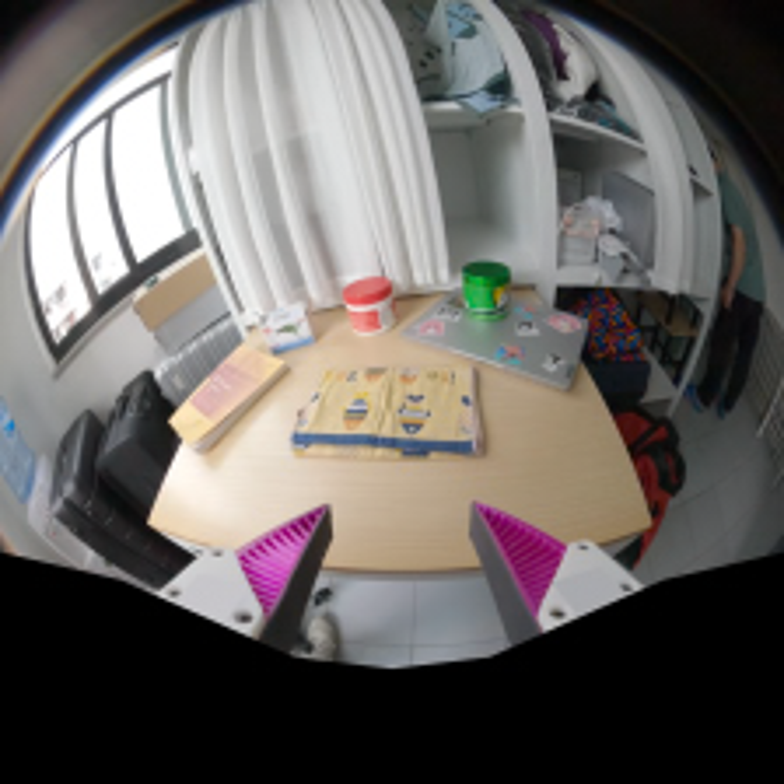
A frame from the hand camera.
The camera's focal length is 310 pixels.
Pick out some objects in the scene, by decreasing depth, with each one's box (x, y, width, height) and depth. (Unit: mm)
- cardboard box: [133, 248, 84, 84], 750 mm
- white jar with red lid: [343, 276, 53, 60], 547 mm
- yellow book: [168, 343, 119, 109], 543 mm
- green plastic container: [462, 259, 49, 63], 488 mm
- silver laptop: [402, 290, 186, 98], 457 mm
- folded yellow cloth: [290, 368, 190, 90], 436 mm

